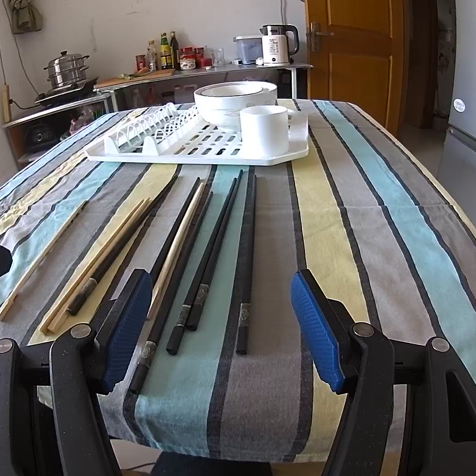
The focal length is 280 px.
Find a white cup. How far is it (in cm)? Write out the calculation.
Pixel: (265, 127)
Opposite edges: (242, 133), (288, 129)
Span in pixels = √((288 - 242)² + (133 - 129)²) = 46 px
Actual span ≈ 6.4 cm
Distance = focal length · actual span / span in pixels = 280 · 6.4 / 46 = 39.0 cm
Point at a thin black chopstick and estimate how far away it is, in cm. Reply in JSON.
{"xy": [80, 298], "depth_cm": 20.1}
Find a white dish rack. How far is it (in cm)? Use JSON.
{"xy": [174, 142], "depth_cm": 47.4}
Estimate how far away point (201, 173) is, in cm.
37.7
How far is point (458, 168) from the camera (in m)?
0.747
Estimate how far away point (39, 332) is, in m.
0.173
